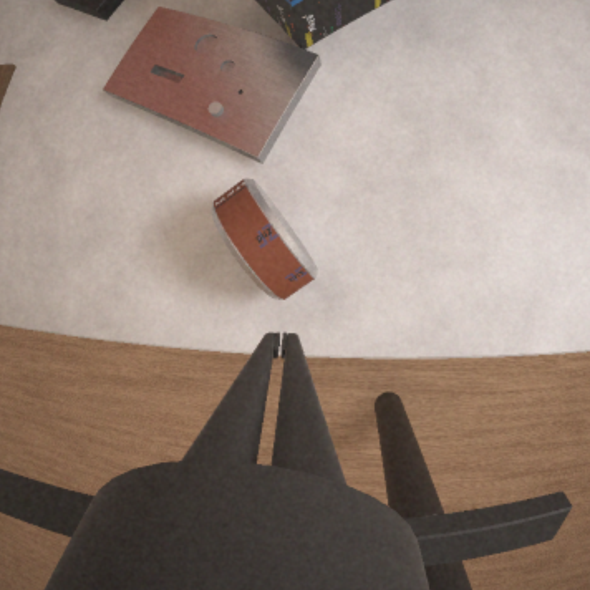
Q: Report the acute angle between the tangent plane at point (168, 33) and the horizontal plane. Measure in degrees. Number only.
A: 0
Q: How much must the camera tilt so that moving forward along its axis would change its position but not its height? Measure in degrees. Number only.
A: 81
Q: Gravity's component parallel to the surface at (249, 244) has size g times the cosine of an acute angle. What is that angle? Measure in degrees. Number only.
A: 81
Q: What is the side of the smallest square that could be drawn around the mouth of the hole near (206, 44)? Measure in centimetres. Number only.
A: 2.3
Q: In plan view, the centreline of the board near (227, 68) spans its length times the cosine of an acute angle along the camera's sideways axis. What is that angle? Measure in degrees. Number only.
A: 28
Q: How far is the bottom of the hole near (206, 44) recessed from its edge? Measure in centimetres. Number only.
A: 0.4
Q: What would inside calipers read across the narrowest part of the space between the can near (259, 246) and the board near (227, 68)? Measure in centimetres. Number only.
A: 2.9
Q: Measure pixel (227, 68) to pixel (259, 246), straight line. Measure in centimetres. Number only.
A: 18.6
